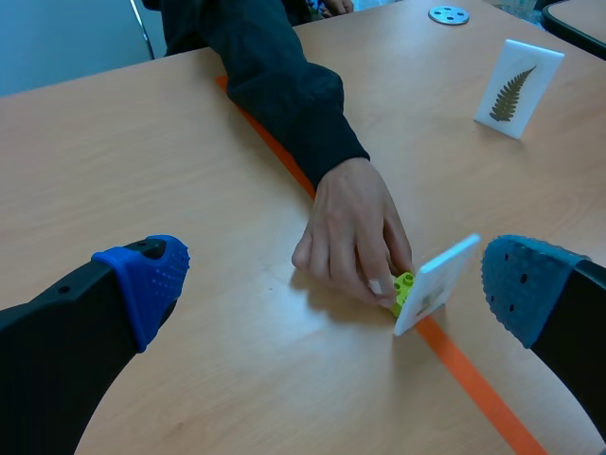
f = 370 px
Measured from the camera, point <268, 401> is 28.3 cm away.
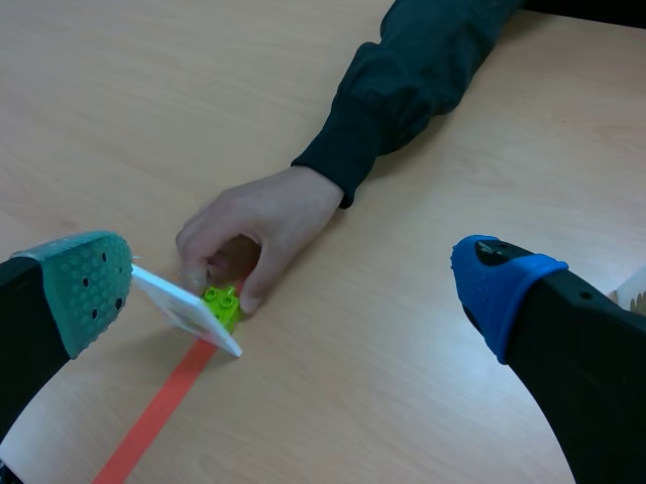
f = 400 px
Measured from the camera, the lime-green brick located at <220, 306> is 32.6 cm away.
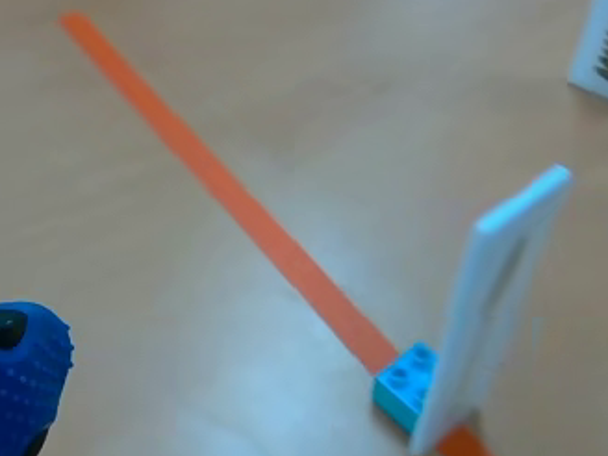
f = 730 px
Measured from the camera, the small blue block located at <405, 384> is 32.6 cm away.
